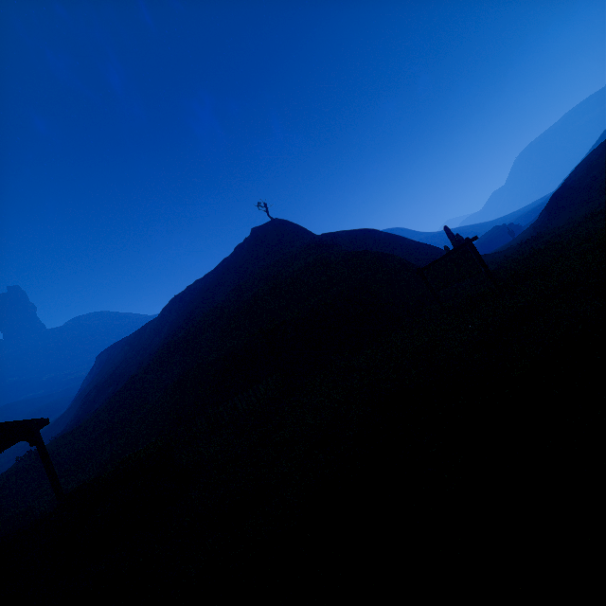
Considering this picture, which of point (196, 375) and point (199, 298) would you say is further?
point (199, 298)

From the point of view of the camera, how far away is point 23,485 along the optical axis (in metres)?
20.0

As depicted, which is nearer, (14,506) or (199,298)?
(14,506)

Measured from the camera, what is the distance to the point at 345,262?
72.0 ft

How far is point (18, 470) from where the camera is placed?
2167 cm

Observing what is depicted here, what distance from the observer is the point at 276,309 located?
20812 mm

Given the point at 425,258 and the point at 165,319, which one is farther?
the point at 165,319

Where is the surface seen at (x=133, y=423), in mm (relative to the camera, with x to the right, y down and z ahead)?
(-11815, 8392, 21062)

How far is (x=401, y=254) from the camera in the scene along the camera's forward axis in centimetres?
3747

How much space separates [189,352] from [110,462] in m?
10.5

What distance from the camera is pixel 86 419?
27.7m

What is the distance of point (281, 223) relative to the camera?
4431 cm

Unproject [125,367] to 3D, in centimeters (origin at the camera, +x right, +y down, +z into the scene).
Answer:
(-2690, 983, 4591)

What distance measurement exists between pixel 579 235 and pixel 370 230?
89.7ft

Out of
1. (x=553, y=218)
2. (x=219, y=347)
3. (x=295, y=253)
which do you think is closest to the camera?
(x=219, y=347)

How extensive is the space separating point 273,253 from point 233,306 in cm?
1320

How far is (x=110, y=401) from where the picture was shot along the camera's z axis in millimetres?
29734

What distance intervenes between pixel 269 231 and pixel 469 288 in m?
33.6

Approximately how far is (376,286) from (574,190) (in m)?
31.0

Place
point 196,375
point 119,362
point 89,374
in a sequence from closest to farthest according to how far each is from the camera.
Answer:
1. point 196,375
2. point 119,362
3. point 89,374

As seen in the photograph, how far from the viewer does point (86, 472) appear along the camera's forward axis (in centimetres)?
1939

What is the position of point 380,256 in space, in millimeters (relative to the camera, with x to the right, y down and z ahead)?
(5333, -3239, 20938)

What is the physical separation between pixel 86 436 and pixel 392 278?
85.2 feet
